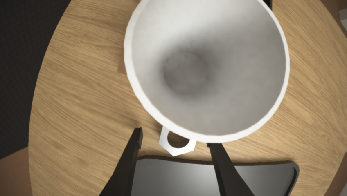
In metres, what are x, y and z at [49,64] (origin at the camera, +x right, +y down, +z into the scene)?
(-0.179, -0.049, 0.154)

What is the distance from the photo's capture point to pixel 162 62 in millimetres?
140

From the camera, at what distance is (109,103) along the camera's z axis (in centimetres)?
16.3

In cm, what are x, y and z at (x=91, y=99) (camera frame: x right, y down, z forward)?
(-10.0, 0.2, 16.1)

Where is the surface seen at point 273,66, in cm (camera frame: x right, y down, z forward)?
(5.4, -1.7, 6.5)

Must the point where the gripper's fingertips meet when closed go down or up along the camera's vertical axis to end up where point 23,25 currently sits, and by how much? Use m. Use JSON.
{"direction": "up", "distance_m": 0.252}

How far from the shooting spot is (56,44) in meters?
0.152

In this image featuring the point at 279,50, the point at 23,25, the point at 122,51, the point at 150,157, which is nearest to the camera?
the point at 279,50

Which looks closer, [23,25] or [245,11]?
[245,11]

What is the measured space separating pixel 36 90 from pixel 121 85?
0.149m

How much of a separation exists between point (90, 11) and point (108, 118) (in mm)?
147

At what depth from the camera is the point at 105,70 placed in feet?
0.526

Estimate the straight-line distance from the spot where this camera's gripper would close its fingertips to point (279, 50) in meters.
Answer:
0.128

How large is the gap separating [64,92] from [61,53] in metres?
0.053

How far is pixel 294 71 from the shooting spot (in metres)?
0.175

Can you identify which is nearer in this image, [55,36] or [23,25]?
[55,36]

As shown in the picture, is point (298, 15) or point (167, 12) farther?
point (298, 15)

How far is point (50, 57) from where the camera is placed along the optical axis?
15.3cm

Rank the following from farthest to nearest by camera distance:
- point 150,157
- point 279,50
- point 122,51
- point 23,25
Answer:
point 23,25
point 150,157
point 122,51
point 279,50

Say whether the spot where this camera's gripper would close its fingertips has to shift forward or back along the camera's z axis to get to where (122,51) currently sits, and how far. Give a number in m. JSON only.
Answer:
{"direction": "back", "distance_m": 0.026}

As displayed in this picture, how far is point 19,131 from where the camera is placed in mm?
335

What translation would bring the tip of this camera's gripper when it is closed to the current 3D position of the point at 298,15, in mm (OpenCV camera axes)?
(231, -188, 12)

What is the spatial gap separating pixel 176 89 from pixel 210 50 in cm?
5.7

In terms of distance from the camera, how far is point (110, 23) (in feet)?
0.513

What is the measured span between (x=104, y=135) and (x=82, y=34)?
0.134 metres

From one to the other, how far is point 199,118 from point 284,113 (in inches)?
7.30

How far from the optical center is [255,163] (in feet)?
0.577
